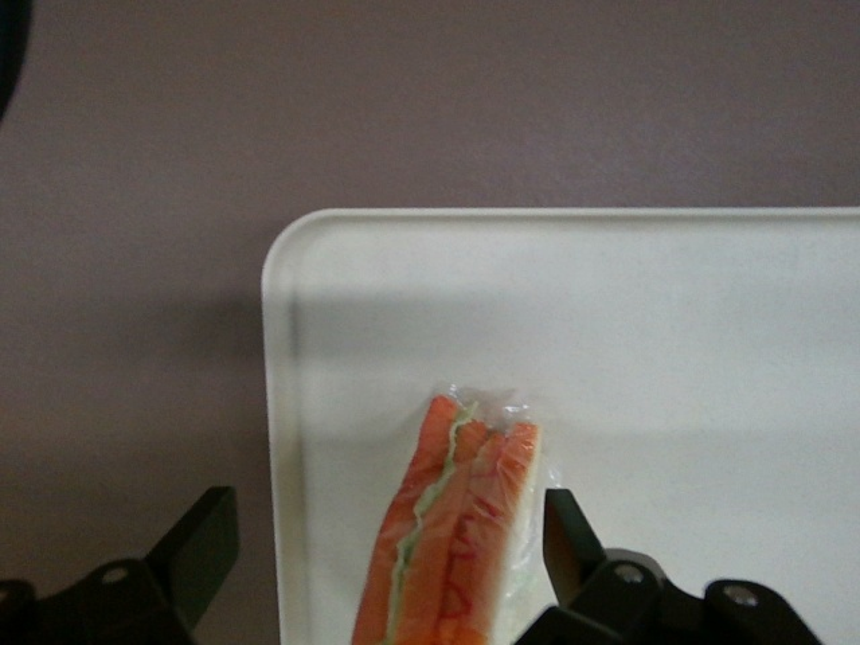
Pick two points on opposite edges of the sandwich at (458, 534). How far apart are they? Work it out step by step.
Real span ≈ 4.6 cm
Endpoints: (385, 516), (507, 547)
Span in pixels = √((507 − 385)² + (547 − 516)²) = 126 px
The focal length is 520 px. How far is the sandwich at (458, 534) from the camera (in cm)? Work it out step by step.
Depth = focal length × real span / span in pixels = 520 × 4.6 / 126 = 19.0 cm
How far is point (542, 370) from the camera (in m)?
0.239
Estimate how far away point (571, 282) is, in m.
0.232
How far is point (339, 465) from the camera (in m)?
0.251
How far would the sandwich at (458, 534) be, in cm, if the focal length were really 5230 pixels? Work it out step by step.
Depth = focal length × real span / span in pixels = 5230 × 4.6 / 126 = 190.9 cm
